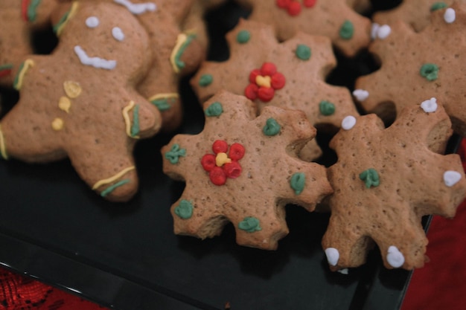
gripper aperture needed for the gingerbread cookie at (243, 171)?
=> Roughly 7.0 centimeters
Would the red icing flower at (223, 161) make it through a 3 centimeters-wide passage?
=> Yes
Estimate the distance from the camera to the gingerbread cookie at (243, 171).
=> Roughly 33.5 centimeters
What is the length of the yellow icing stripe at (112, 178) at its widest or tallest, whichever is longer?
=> Roughly 2.1 centimeters
